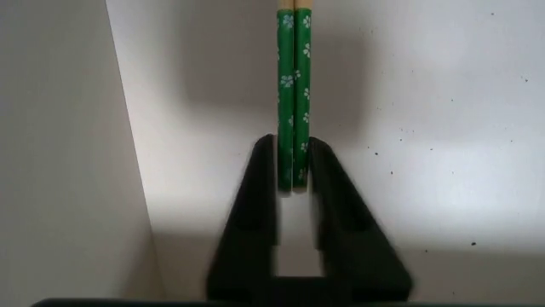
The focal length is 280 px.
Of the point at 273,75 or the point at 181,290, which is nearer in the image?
the point at 273,75

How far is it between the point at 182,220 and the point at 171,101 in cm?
7.8

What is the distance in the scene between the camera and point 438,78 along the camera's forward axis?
5.55 inches

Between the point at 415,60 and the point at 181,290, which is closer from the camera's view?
the point at 415,60

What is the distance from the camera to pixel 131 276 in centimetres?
17.0

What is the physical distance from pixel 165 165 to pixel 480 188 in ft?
0.594

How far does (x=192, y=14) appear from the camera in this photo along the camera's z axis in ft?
0.454

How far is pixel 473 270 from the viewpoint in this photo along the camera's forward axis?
0.170m

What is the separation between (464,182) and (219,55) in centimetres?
14.9

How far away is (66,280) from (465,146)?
204mm

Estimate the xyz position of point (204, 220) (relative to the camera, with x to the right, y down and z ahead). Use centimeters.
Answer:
(-4.3, 4.4, 18.3)

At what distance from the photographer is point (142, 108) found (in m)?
0.159

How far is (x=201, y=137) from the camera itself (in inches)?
6.40

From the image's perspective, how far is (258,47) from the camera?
0.144 meters

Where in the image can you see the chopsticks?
(289, 85)

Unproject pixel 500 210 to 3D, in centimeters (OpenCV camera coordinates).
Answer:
(12.8, 3.2, 15.4)

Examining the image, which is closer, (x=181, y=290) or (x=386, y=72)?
(x=386, y=72)

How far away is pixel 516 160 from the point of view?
0.475ft
